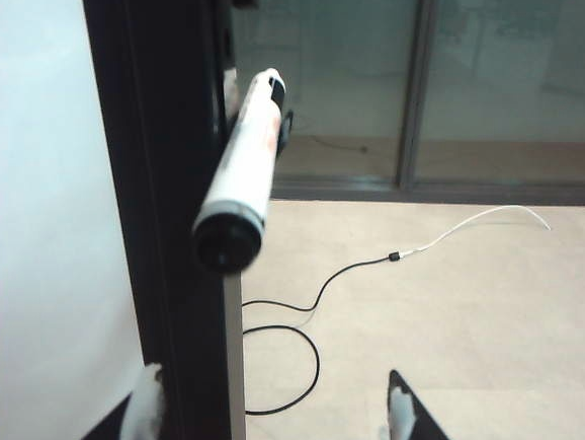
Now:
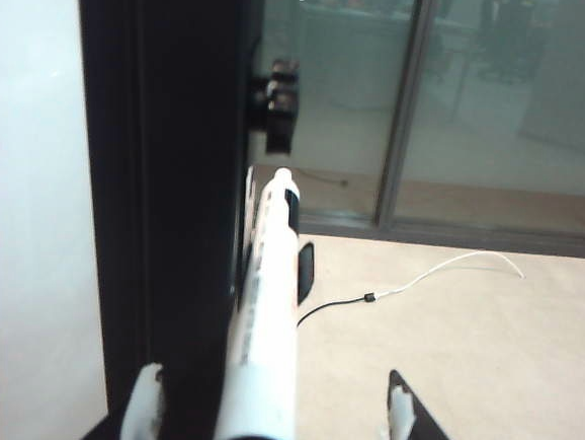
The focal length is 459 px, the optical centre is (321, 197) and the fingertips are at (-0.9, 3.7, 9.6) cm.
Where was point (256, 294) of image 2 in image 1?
[238, 134]
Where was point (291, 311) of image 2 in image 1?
[268, 148]
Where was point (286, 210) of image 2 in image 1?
[270, 89]
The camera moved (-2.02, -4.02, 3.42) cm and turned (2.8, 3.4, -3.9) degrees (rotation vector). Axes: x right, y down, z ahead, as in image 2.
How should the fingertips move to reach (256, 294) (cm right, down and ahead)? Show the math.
In image 1: (238, 134)
Lens distortion: small
Corrected for the turn = (238, 134) rotated by (-2.8, -3.4, 3.9) degrees = (214, 150)
Parallax in y = 150 − 294 = -144 px
Pixels from centre = 150 − 197 = -47 px
Depth = (focal length × move down − pixels from centre × move ahead) / parallax = (459 × (-4.02) − (-47) × 3.42) / (-144) = (-1845.18 − (-160.74)) / (-144) = -1684.44 / (-144) = 11.7 cm
Right of the camera = (x − centre x) × depth / focal length = (256 − 321) × 11.7 / 459 = -1.7 cm
Down from the camera = (y − centre y) × depth / focal length = (294 − 197) × 11.7 / 459 = 2.5 cm
From the fingertips = (right, down, depth) − fingertips = (-1.7, 2.5, 11.7) − (-0.9, 3.7, 9.6) = (-0.8, -1.2, 2.1) cm
Is that point where the fingertips would close? no
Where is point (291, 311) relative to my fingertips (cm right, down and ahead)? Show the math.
In image 1: (268, 148)
Lens distortion: small
Corrected for the turn = (268, 148) rotated by (-2.8, -3.4, 3.9) degrees = (243, 166)
Parallax in y = 166 − 311 = -145 px
Pixels from centre = 166 − 197 = -31 px
Depth = (focal length × move down − pixels from centre × move ahead) / parallax = (459 × (-4.02) − (-31) × 3.42) / (-145) = (-1845.18 − (-106.02)) / (-145) = -1739.16 / (-145) = 12.0 cm
Right of the camera = (x − centre x) × depth / focal length = (291 − 321) × 12.0 / 459 = -0.8 cm
Down from the camera = (y − centre y) × depth / focal length = (311 − 197) × 12.0 / 459 = 3.0 cm
From the fingertips = (right, down, depth) − fingertips = (-0.8, 3.0, 12.0) − (-0.9, 3.7, 9.6) = (0.1, -0.7, 2.4) cm
Is that point where the fingertips would close? no
